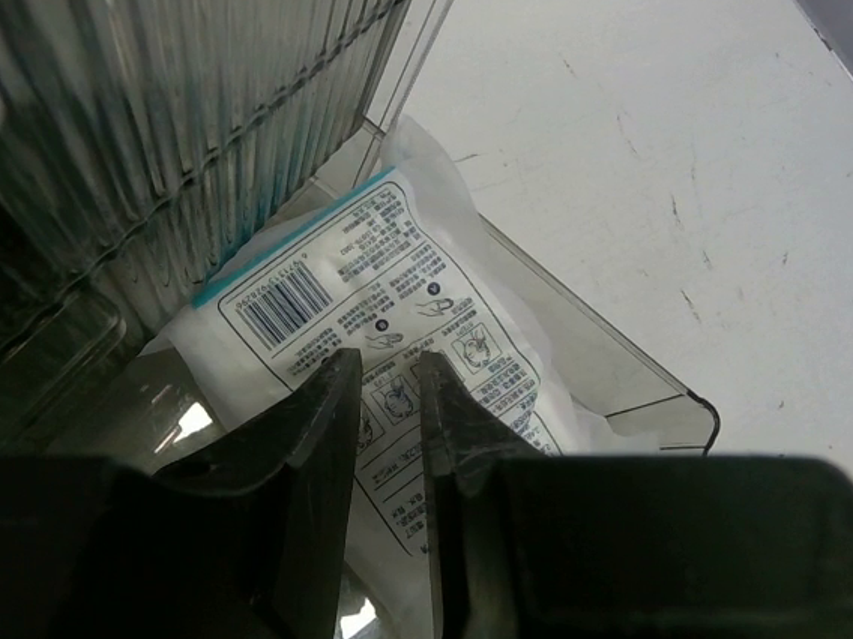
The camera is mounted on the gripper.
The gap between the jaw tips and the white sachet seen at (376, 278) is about 2.3 cm.
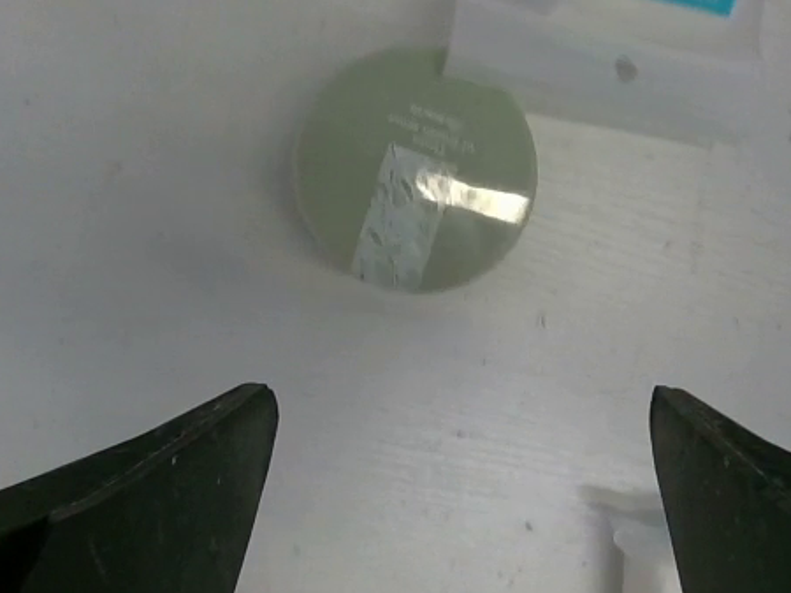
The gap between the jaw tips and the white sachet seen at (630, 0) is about 13.9 cm.
